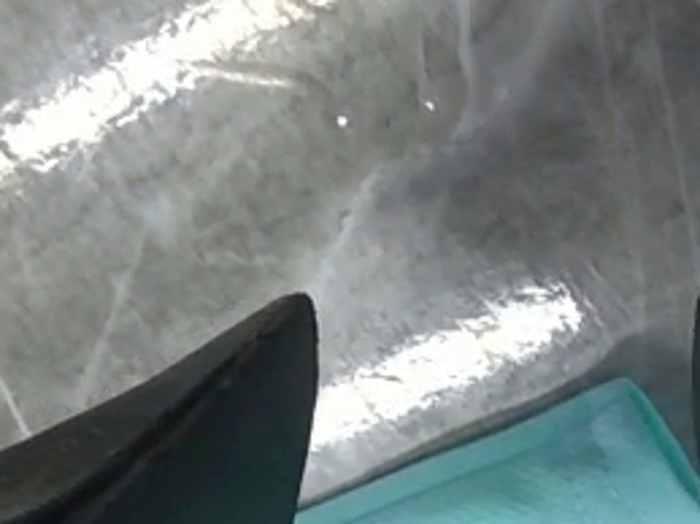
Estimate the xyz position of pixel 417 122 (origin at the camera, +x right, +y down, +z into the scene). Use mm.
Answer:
(11, -21, 162)

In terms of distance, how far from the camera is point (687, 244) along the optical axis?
160 millimetres

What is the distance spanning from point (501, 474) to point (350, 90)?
0.071 m

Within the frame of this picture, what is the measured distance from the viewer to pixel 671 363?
0.552ft

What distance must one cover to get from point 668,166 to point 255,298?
0.233 ft

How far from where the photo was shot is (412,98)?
16.1 centimetres

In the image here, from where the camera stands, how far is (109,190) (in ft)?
0.587

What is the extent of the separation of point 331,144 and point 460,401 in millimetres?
49

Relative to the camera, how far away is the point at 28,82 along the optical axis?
6.87 inches

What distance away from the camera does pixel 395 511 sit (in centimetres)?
19.2

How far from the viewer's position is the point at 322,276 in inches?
6.95

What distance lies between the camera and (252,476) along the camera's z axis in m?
0.121

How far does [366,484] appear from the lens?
0.628 feet

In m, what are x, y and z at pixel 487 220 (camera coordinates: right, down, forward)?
(0.022, -0.007, 0.166)

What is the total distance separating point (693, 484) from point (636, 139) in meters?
0.063

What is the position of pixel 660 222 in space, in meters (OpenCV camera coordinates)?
(0.048, -0.006, 0.159)

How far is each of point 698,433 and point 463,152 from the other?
5.6cm
